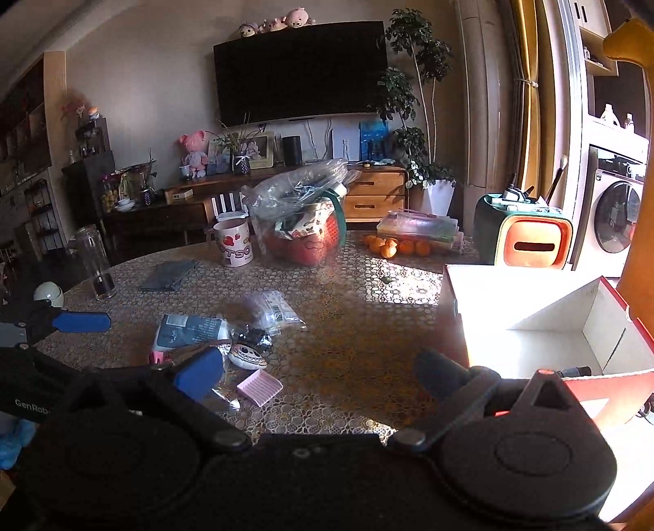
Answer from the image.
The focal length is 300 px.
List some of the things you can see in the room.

Television, potted plant, washing machine, wooden drawers, table, oranges, open box, pink plush toy

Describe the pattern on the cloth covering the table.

It has a repeating, lace-like pattern of small round floral shapes.

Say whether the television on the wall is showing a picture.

No, its screen is dark.

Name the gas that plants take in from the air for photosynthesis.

Carbon dioxide

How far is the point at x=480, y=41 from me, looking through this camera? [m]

1.149 metres

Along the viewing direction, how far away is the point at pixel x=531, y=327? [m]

0.396 metres

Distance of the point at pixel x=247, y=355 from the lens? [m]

0.377 metres

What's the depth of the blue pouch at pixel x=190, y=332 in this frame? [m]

0.393 metres

